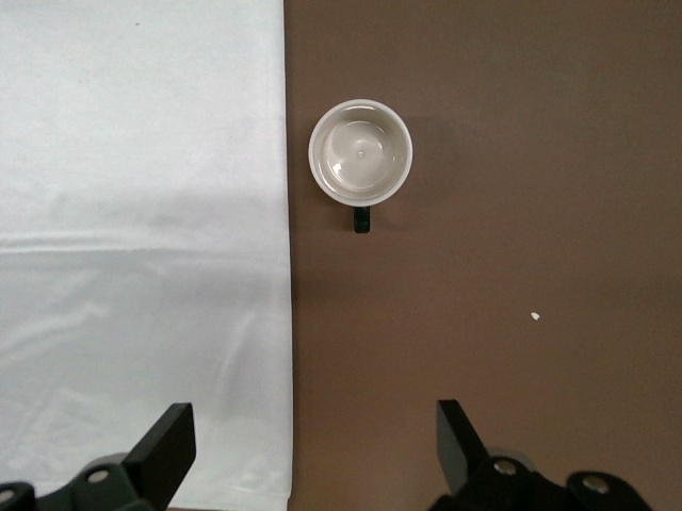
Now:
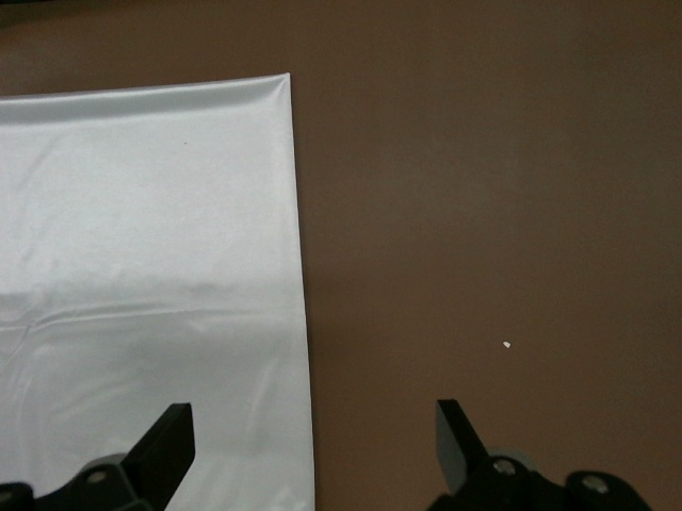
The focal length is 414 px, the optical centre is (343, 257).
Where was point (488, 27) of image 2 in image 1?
out of view
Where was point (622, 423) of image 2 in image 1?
[659, 414]
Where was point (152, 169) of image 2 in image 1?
[94, 59]
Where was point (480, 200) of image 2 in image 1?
[527, 131]
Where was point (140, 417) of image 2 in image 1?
[92, 369]
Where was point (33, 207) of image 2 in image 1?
out of view
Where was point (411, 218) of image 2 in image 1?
[434, 149]
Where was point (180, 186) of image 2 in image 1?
[132, 86]
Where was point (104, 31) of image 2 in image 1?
out of view
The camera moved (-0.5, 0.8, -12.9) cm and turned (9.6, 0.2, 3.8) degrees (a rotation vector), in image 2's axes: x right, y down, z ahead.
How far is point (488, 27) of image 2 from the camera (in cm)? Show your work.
Same point in image 1: out of view, so can't triangulate
Depth ≈ 57.1 cm
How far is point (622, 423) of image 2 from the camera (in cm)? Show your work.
Same point in image 1: (659, 414)
Lens distortion: small
With the camera's turn undone = (659, 414) rotated by (-9.6, -0.2, -3.8) degrees = (694, 475)
Disparity in x = 694 − 622 = 72 px
Pixels from centre = 694 − 343 = 351 px
Depth = (focal length × move right − pixels from centre × move ahead) ÷ disparity = (414 × (-0.5) − 351 × (-12.9)) ÷ 72 = (-207 − (-4527.9)) ÷ 72 = 4320.9 ÷ 72 = 60.0 cm
